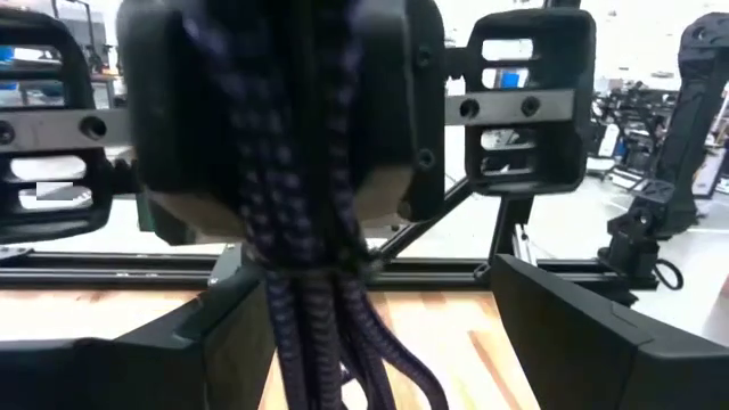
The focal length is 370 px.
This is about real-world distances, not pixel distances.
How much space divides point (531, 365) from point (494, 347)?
405 mm

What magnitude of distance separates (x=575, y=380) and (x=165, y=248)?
0.62 metres

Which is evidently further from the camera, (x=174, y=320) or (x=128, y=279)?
(x=128, y=279)

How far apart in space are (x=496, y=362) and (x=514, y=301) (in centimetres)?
38.4

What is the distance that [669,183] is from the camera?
1.802ft

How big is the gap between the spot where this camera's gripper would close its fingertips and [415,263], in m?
0.49

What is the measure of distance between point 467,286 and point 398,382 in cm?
22.9

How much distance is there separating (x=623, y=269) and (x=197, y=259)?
0.69 m

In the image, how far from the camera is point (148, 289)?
49.7 centimetres

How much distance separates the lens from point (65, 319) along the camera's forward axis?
16.88 inches

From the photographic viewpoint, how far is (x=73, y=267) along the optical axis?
511 millimetres

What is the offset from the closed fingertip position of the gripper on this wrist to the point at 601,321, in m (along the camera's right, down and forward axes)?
(0.033, 0.002, -0.043)

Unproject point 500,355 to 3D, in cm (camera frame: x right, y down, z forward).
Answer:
(15.9, 17.6, 43.7)

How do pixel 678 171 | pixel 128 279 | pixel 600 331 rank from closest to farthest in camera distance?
pixel 600 331, pixel 128 279, pixel 678 171

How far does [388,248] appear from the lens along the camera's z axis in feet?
1.75

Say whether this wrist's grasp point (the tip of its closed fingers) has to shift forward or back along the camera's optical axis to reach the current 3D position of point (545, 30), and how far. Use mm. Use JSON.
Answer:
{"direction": "forward", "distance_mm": 19}

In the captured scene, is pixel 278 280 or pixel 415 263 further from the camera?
pixel 415 263

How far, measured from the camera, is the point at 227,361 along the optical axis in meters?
0.07

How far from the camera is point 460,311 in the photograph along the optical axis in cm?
51.5

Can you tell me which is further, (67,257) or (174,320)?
(67,257)

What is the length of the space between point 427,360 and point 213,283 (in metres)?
0.29

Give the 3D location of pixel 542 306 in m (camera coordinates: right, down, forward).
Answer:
(0.039, 0.022, 0.081)

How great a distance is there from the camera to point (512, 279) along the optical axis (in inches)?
3.71

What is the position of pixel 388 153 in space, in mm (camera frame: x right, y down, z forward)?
(4, -10, 69)

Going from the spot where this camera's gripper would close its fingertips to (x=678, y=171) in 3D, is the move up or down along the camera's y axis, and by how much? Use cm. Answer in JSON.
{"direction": "up", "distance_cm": 7.3}

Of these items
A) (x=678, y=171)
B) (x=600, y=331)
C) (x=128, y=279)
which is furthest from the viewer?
(x=678, y=171)

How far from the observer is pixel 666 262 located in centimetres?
59.8
